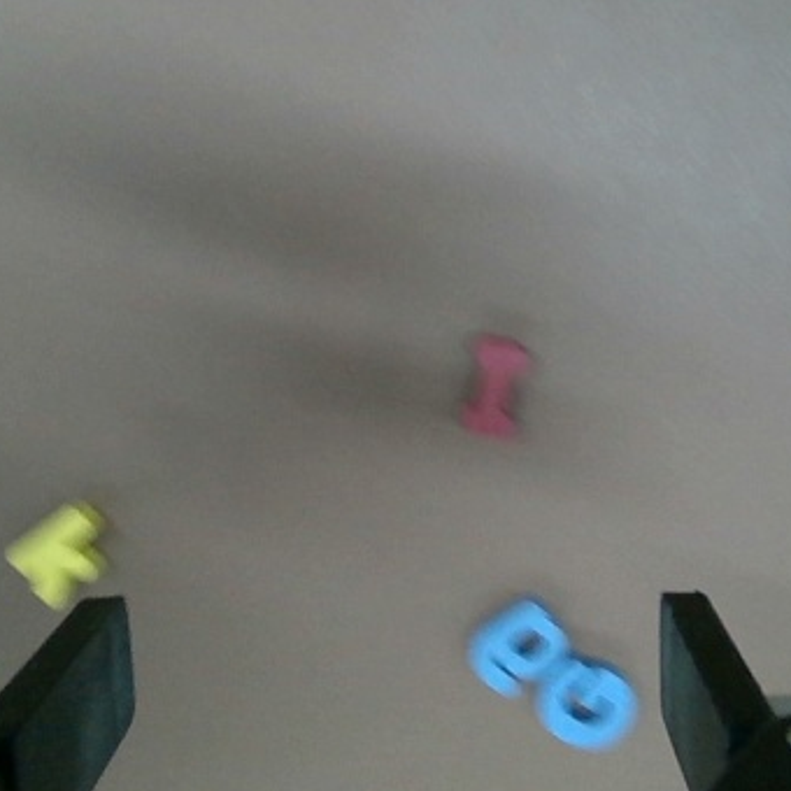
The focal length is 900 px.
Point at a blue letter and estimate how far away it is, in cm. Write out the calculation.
Pixel: (522, 643)
Opposite edges: (478, 676), (554, 619)
Span in pixels = √((554 - 478)² + (676 - 619)²) = 95 px
Actual span ≈ 3.5 cm
Distance = focal length · actual span / span in pixels = 900 · 3.5 / 95 = 33.2 cm
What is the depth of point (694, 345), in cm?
29.9
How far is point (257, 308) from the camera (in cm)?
30.3
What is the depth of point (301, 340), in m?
0.30
